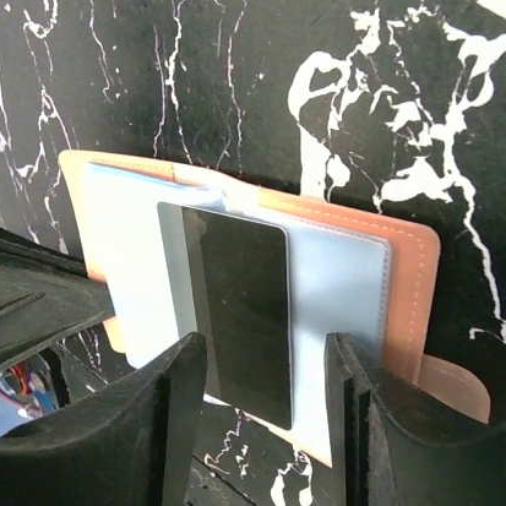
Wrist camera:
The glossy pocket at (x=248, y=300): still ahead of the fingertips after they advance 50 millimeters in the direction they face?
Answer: No
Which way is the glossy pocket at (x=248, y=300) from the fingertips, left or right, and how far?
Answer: Left 6 millimeters
